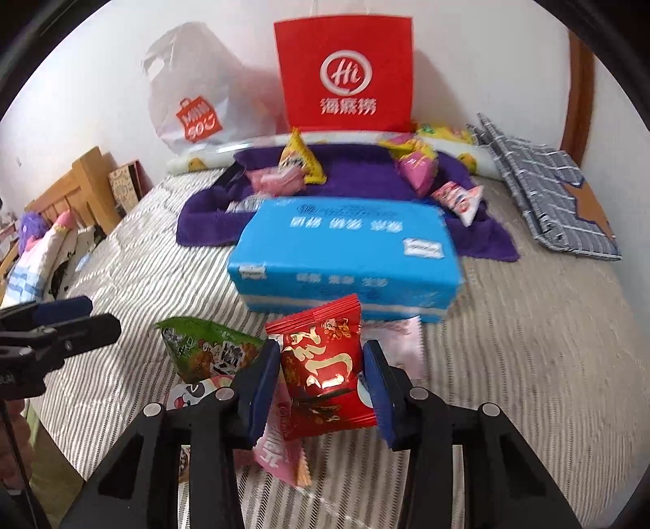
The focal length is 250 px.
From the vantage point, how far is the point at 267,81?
41.3cm

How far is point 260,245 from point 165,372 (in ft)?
0.427

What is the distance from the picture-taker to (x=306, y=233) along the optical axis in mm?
168

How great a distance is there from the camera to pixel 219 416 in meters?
0.065

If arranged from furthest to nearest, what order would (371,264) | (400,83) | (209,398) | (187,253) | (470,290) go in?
(400,83)
(187,253)
(470,290)
(371,264)
(209,398)

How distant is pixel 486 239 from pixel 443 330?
115 mm

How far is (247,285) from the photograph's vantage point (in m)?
0.170

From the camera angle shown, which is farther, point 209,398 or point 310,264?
point 310,264

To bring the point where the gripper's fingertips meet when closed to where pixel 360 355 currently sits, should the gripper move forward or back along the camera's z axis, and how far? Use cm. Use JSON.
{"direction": "back", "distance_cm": 1.9}

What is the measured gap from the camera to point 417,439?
5.9 cm

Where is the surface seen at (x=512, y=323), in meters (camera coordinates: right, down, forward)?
(0.167, 0.035, 0.170)

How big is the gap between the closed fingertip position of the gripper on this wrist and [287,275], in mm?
54

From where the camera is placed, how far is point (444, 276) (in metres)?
0.140

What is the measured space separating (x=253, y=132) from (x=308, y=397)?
1.505 ft

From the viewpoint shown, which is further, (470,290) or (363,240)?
(470,290)

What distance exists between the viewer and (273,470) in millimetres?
103

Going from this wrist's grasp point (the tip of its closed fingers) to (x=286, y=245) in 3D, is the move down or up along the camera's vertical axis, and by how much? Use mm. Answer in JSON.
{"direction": "up", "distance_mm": 62}

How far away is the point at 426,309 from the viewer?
0.164m

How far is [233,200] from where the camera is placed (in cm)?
30.6

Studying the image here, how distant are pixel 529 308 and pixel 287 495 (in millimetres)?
252

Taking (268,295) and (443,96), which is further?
(443,96)

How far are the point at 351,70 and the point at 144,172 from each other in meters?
0.728

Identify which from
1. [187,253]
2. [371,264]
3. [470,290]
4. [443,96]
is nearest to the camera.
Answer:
[371,264]

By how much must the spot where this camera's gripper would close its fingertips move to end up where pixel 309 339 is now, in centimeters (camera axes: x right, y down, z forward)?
(-0.6, -1.1, -1.6)

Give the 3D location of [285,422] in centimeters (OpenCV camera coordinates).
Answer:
(-1.7, 6.7, 10.6)

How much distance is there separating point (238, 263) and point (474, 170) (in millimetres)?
406

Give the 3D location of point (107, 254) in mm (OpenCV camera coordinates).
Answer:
(-341, -47, 289)
